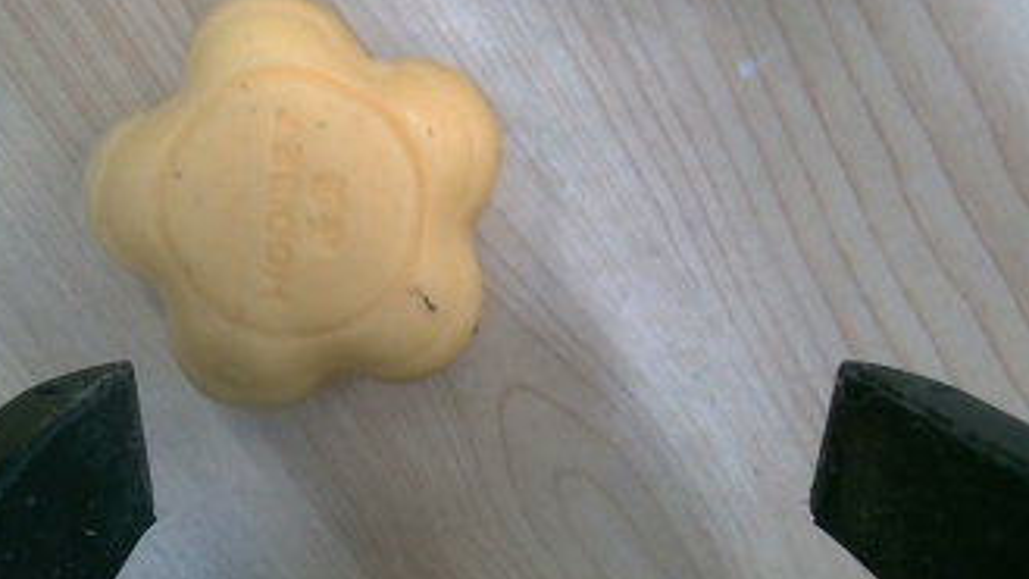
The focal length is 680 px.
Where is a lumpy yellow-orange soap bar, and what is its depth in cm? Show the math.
Location: (289, 189)
Edge pixels: (118, 129), (480, 306)
Size in the image = √((480 - 118)² + (306 - 129)²) = 403 px
True size ≈ 6.0 cm
Distance from the camera = focal length · true size / size in the image = 680 · 6.0 / 403 = 10.1 cm
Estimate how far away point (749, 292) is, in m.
0.139
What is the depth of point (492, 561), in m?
0.143
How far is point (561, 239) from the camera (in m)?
0.135
